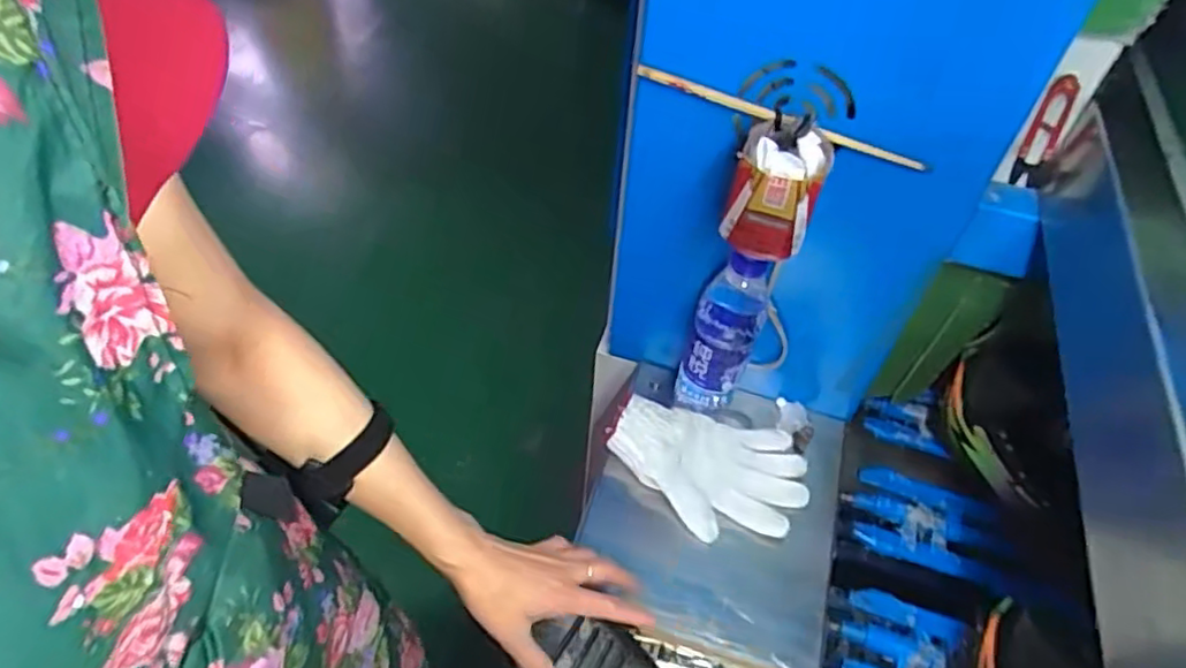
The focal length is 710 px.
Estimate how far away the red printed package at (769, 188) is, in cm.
55.2
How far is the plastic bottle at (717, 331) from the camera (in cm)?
70.0
